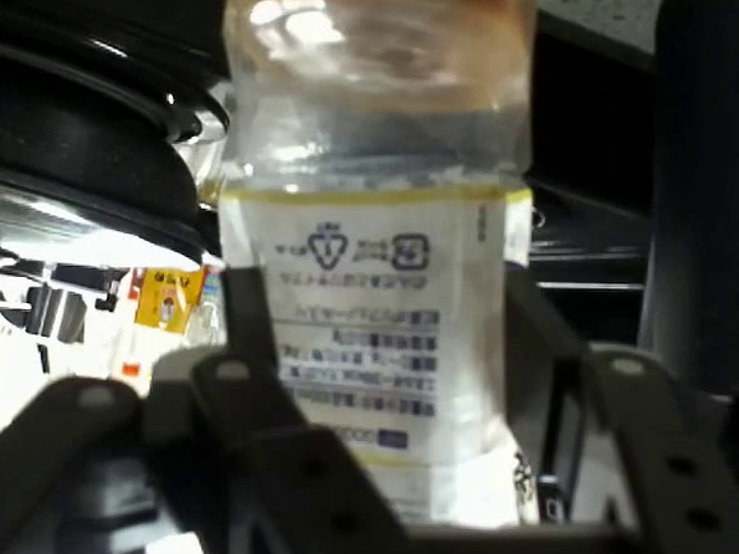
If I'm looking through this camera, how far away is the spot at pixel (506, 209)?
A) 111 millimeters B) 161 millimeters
B
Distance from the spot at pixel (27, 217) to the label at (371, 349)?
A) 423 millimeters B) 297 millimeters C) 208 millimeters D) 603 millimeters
B
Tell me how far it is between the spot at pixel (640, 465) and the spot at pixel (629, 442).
5 millimeters
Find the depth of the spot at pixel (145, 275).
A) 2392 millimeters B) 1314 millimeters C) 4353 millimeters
B
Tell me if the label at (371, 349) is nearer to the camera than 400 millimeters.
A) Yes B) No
A
